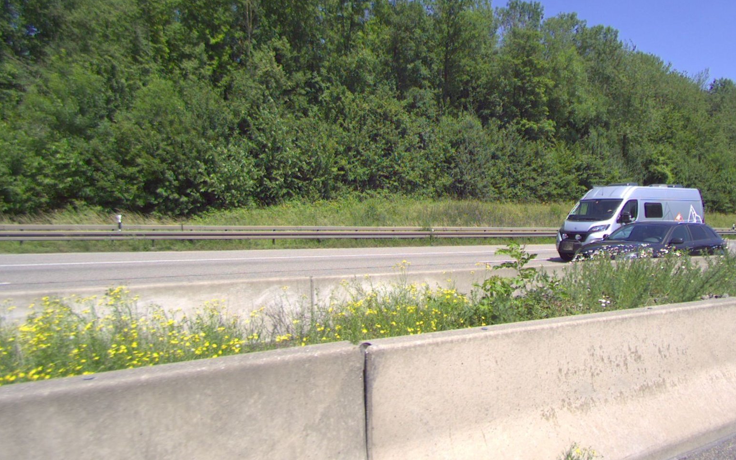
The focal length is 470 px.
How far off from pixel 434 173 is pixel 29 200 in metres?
23.7

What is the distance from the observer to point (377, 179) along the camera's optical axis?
1280 inches

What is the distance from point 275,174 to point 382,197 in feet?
22.3

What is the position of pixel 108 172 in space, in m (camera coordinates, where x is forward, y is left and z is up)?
(23.93, 12.64, 2.70)

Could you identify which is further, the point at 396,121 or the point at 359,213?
the point at 396,121

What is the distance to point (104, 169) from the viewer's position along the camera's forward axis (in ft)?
80.9

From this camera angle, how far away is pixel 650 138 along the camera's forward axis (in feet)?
180

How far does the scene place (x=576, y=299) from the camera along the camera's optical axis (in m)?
4.23

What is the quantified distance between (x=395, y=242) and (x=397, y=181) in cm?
989

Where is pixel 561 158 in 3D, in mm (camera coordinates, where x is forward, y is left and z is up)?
(41140, -17423, 6211)

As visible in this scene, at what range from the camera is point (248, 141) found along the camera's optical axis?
28.3m

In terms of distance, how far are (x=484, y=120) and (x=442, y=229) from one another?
2032cm

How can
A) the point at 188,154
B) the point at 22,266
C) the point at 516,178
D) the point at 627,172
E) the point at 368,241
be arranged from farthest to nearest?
the point at 627,172 > the point at 516,178 > the point at 188,154 > the point at 368,241 > the point at 22,266

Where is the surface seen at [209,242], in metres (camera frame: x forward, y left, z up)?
(19.38, 6.30, -0.47)

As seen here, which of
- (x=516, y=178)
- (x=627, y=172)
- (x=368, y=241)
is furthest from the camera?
(x=627, y=172)

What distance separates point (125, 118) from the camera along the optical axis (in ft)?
81.6

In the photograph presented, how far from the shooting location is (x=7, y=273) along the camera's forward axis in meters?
10.7

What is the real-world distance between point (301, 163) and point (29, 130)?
14898 mm

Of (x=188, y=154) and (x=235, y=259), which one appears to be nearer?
(x=235, y=259)

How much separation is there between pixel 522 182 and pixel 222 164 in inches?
918

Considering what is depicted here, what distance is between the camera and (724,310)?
11.5 feet

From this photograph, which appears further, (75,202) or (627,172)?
(627,172)

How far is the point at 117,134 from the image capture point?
2430cm
